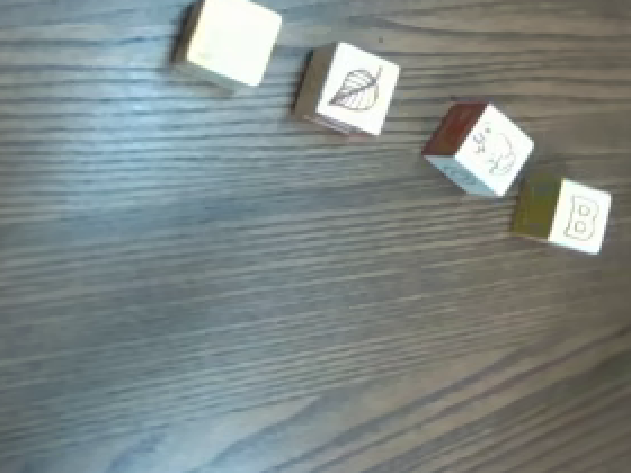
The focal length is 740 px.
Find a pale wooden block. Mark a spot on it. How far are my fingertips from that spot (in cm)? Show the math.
Where the fingertips would meet: pixel (345, 402), depth ≈ 9.5 cm
Pale wooden block: pixel (476, 149), depth ≈ 31.5 cm
Forward = object depth - fingertip depth = 31.5 - 9.5 = 22.0 cm
Right of the fingertips ≈ 5.4 cm
Down from the fingertips ≈ -3.1 cm
Total distance = √(forward² + right² + down²) = √(22.0² + 5.4² + (-3.1)²) = 22.9 cm
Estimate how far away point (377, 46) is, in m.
0.330
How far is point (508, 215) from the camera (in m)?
0.358
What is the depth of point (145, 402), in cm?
29.1
